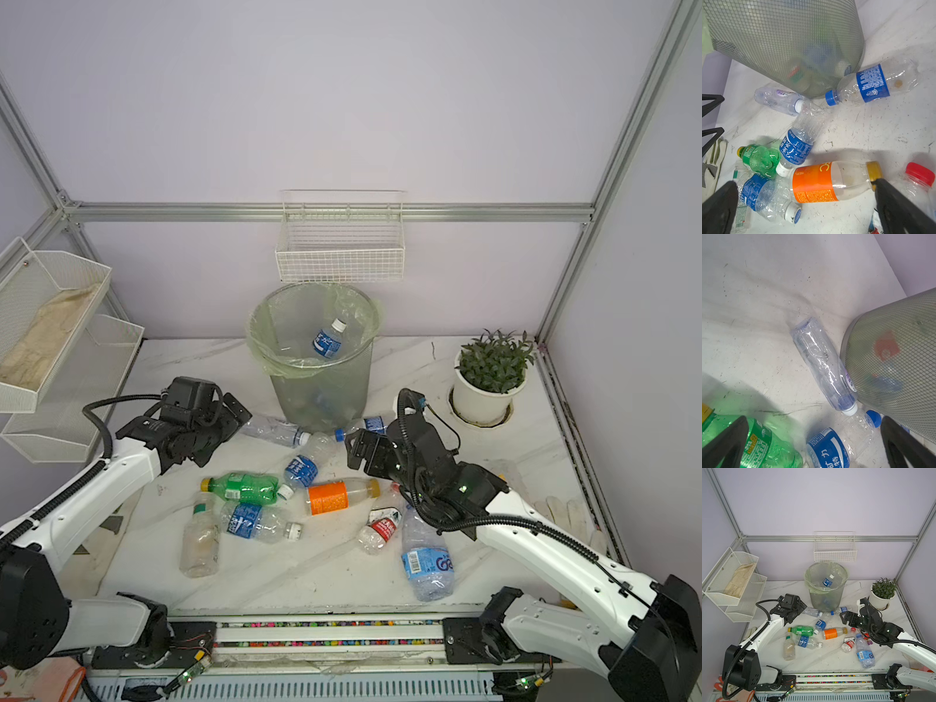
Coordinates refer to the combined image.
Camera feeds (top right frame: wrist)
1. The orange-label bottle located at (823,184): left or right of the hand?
right
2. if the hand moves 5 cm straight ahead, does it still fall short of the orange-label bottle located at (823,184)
yes
